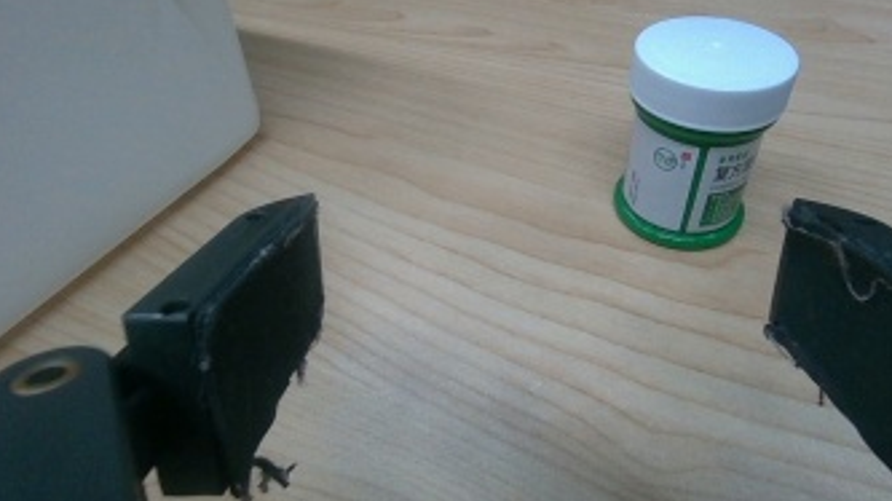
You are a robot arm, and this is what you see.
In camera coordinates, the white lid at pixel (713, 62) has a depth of 14 centimeters.
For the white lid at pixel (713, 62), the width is 4 centimeters.
